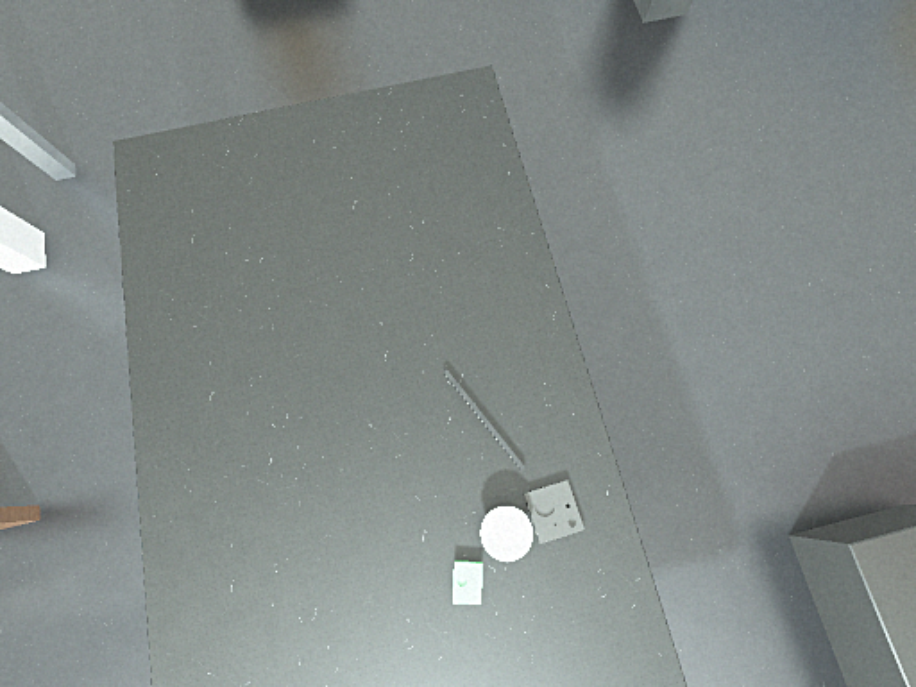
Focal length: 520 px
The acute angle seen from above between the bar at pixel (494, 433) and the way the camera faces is 38 deg.
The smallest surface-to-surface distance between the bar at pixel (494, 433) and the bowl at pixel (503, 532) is 3 in.
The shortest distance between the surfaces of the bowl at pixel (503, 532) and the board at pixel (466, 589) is 1 in.
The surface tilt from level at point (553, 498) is 6 deg.
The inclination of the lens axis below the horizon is 75 deg.
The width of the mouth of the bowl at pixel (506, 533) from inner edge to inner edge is 3 in.
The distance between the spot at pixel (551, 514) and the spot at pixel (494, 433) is 7 in.
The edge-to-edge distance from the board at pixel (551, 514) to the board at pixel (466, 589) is 4 in.
